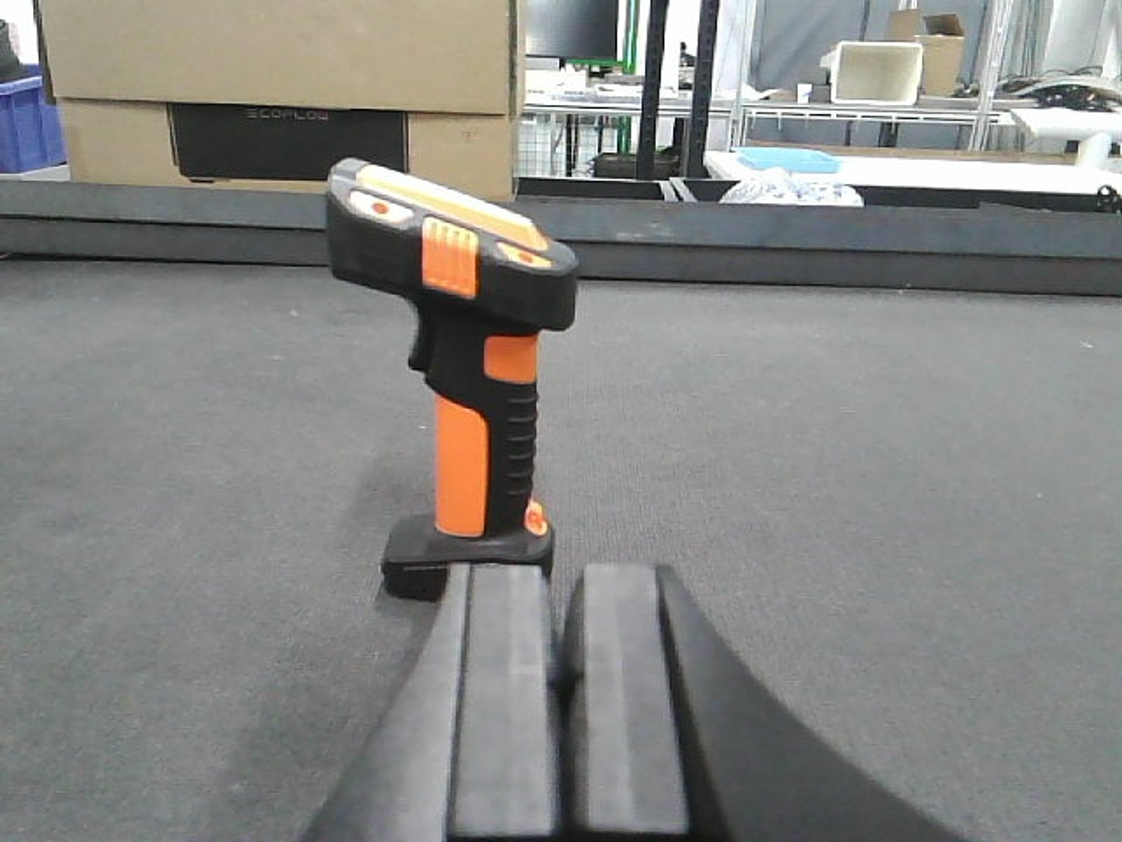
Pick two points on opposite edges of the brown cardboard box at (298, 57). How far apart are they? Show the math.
Physical size ≈ 47.0 cm
Opposite edges: (49, 57), (518, 57)
Apparent size = 518 - 49 = 469 px
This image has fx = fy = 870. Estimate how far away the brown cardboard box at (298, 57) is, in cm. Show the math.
Depth = focal length · physical size / apparent size = 870 · 47.0 / 469 = 87.2 cm
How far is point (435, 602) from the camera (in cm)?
39.0
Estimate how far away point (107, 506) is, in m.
0.46
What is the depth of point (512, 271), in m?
0.33
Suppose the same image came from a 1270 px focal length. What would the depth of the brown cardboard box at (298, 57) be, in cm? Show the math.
Depth = focal length · physical size / apparent size = 1270 · 47.0 / 469 = 127.3 cm
